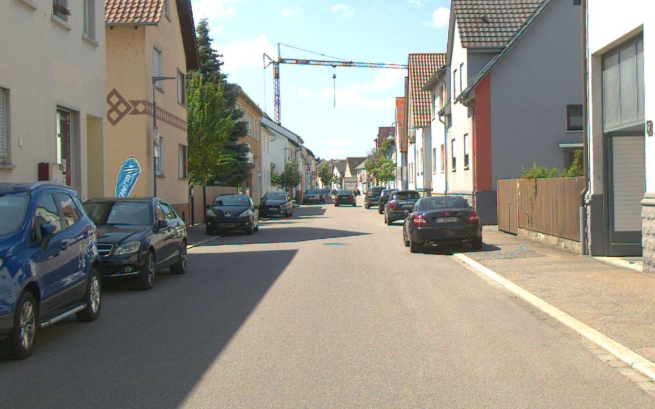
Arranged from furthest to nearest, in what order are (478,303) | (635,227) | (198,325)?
(635,227) → (478,303) → (198,325)

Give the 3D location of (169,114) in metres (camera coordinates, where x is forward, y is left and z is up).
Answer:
(33.56, 5.75, 3.14)

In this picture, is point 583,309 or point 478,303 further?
point 478,303

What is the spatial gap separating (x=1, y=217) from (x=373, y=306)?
15.9ft

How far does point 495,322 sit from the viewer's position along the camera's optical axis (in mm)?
10681

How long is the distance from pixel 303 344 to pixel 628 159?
1172 centimetres

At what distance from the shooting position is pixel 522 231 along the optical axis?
26787mm

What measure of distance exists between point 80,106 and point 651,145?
13096 mm

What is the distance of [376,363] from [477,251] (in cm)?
1386

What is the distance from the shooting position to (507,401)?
22.2 ft

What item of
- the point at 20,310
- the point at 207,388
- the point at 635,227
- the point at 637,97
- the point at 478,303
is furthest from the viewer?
the point at 635,227

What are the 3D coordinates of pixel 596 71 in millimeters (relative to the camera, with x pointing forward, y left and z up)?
(18849, -5606, 2642)

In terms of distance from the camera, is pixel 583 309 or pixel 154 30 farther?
pixel 154 30

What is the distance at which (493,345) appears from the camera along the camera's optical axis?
9071 mm

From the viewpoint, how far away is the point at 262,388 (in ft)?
23.6

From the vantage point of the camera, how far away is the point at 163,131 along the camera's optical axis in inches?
1261

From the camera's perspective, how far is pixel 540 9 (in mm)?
34609

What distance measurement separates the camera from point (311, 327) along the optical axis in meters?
10.4

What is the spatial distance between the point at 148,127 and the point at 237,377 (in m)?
22.3

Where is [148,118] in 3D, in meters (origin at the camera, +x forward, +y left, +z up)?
(29.08, 5.62, 2.59)

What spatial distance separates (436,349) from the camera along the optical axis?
8.90 meters

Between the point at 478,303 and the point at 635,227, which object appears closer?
the point at 478,303

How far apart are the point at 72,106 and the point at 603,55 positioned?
38.7 feet
